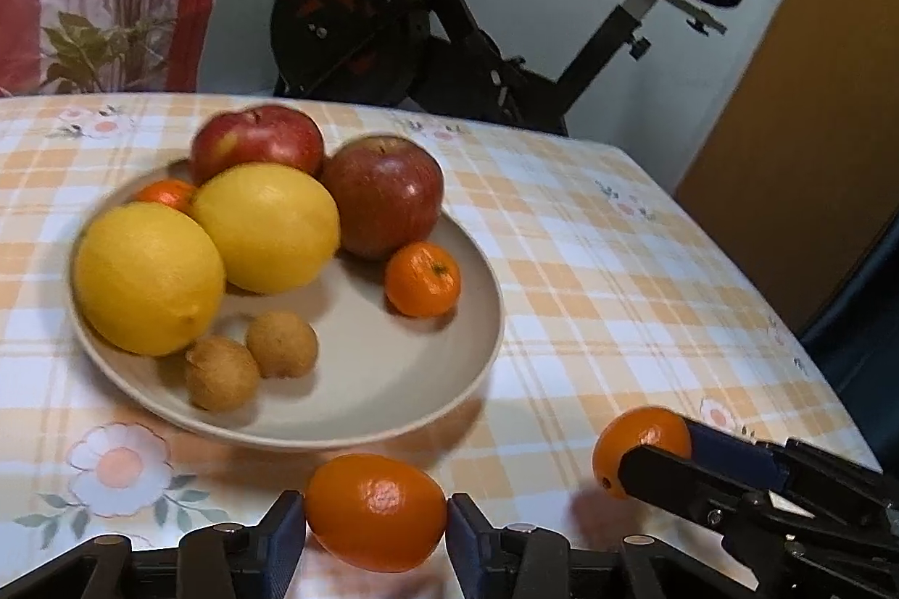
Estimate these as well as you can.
The true width of the small orange at x=421, y=276 is 3.5 cm.
In camera coordinates, the exercise bike at x=353, y=11 has a depth of 108.6 cm.
Seen from the camera, the beige plate at x=389, y=374 lies at a depth of 23.4 cm.
